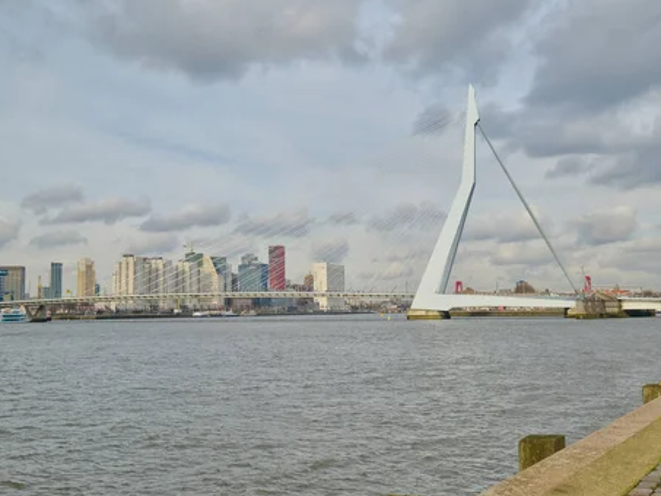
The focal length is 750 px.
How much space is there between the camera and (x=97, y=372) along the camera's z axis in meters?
28.1

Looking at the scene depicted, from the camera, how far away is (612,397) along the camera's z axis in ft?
60.4

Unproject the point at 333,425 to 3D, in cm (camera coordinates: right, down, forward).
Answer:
(5, 338, 1434)

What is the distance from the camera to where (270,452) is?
39.0ft

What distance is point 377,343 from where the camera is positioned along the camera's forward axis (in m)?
46.7

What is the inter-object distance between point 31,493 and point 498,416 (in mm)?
9193

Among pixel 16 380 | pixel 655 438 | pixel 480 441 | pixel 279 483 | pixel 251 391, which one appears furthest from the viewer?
pixel 16 380

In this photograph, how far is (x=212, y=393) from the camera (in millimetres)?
20399

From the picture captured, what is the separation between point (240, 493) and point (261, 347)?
1358 inches

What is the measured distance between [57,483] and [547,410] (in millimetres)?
10193

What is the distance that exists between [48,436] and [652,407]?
10.6m

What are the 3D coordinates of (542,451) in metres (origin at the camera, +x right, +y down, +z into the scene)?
(1.92, 1.85, 6.90)

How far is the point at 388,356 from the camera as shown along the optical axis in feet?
113

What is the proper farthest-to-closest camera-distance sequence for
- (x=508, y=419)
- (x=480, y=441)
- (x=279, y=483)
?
(x=508, y=419) → (x=480, y=441) → (x=279, y=483)

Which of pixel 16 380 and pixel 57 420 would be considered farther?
pixel 16 380

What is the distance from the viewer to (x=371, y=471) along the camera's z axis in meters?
10.4

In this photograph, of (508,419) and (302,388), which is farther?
(302,388)

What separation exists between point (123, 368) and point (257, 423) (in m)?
16.6

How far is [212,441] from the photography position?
13.1 metres

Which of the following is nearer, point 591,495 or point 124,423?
point 591,495

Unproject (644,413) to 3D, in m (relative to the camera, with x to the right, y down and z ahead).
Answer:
(3.84, 2.03, 9.32)

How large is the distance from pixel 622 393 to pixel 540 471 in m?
14.6

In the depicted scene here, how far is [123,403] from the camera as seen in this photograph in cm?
1864
